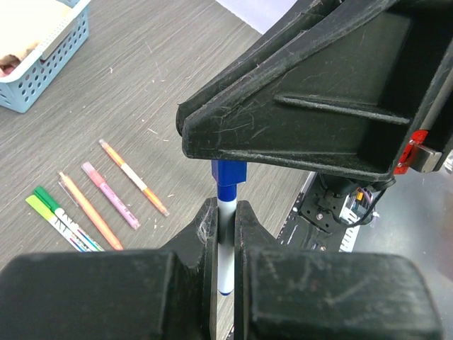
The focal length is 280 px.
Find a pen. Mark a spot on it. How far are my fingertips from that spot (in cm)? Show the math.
Where the fingertips would meet: pixel (222, 203), depth ≈ 14.9 cm
Pen: pixel (88, 169), depth ≈ 39.0 cm
Ahead = object depth - fingertip depth = 39.0 - 14.9 = 24.1 cm
Right of the fingertips ≈ -19.3 cm
Down from the fingertips ≈ -1.9 cm
Distance = √(ahead² + right² + down²) = √(24.1² + (-19.3)² + (-1.9)²) = 30.9 cm
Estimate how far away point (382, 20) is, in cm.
8.7
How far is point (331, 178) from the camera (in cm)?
48.0
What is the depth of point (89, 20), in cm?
50.7
